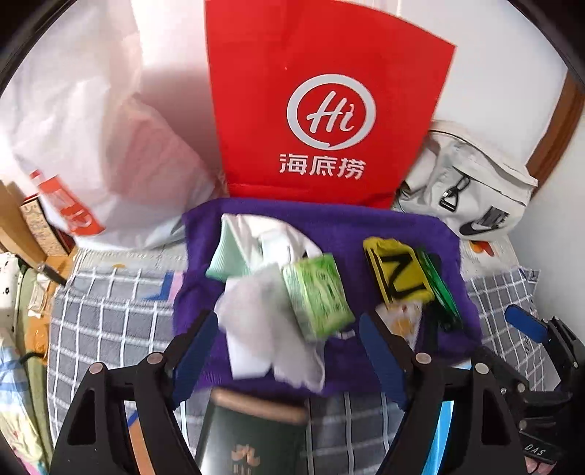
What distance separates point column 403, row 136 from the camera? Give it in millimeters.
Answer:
195 mm.
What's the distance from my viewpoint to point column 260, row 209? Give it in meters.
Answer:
0.269 m.
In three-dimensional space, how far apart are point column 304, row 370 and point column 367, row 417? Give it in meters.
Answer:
0.108 m.
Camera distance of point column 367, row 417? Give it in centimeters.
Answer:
18.3 cm.
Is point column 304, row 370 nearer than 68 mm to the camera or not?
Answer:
No.
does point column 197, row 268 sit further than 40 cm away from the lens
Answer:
No.
